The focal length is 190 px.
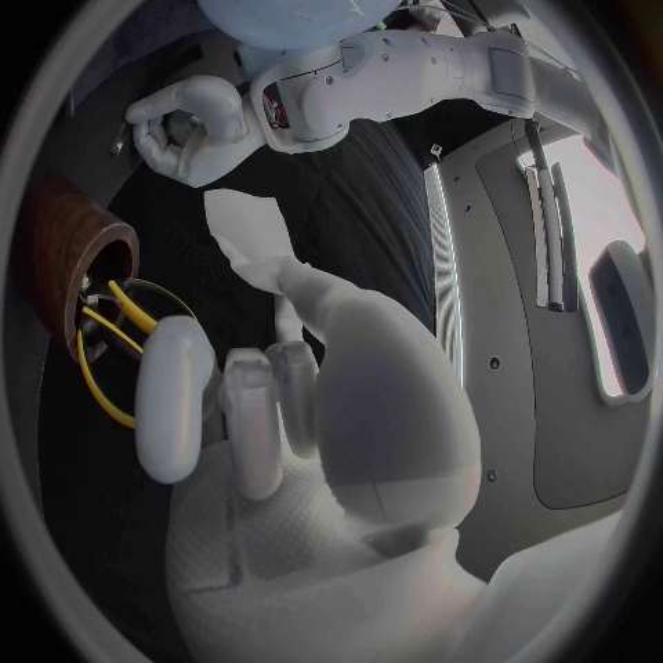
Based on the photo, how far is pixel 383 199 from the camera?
1177mm

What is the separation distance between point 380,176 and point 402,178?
1.717ft

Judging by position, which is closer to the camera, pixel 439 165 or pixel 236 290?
pixel 236 290

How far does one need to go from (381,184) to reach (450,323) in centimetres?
108.4

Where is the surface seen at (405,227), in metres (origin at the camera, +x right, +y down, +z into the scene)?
(0.647, -0.680, 1.358)

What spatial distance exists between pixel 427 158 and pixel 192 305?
3121mm

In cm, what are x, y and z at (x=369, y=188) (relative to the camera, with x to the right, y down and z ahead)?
(28.2, -75.0, 107.1)

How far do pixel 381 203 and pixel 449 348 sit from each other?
1.062 m

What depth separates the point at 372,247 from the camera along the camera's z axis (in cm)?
100.1

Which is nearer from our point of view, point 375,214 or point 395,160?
point 375,214

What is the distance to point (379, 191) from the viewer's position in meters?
1.157

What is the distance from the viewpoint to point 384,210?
3.828 ft

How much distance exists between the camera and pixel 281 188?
2.084 ft

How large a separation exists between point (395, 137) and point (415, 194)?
2.177 ft

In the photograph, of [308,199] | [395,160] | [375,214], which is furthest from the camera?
[395,160]

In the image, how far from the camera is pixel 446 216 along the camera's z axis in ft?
5.659

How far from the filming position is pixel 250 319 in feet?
1.647

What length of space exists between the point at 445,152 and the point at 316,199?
8.593 feet

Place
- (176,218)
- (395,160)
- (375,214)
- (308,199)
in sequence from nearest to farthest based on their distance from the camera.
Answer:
(176,218) → (308,199) → (375,214) → (395,160)

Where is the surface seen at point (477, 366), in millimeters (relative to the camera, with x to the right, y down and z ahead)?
(1126, 218, 1112)

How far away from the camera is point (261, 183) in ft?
1.901

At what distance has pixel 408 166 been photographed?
5.659ft

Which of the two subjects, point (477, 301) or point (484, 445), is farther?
point (477, 301)
